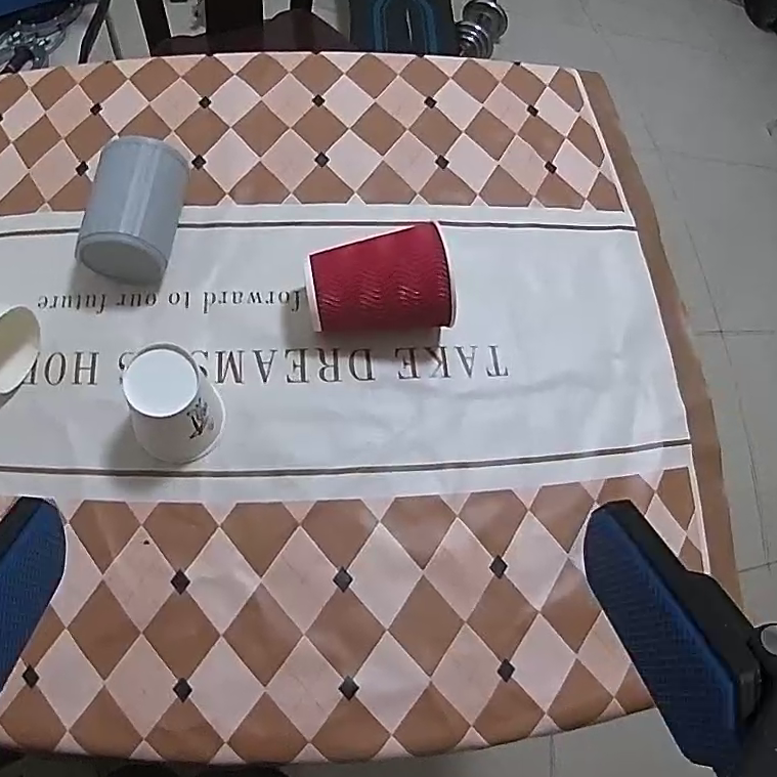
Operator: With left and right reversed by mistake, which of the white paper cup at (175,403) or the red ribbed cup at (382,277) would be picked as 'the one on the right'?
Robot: the white paper cup
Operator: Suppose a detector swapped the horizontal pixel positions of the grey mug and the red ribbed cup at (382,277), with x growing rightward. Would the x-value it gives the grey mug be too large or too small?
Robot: too large
